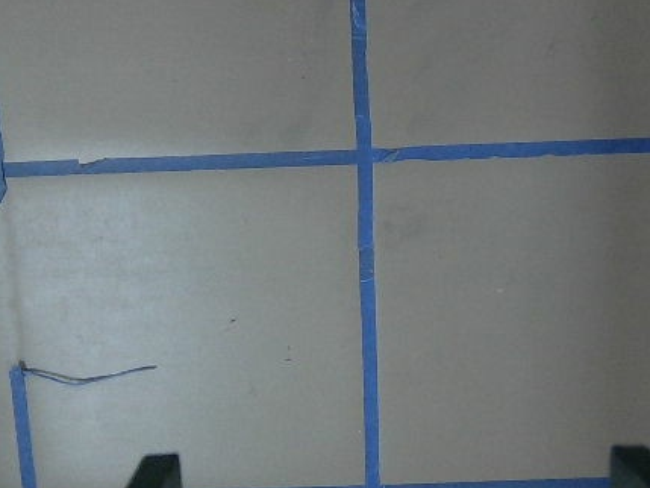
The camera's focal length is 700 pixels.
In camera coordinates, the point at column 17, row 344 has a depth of 50 cm.
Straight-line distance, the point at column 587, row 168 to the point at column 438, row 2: 15 cm.
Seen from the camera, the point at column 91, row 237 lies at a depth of 48 cm.
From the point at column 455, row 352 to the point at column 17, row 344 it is 30 cm.
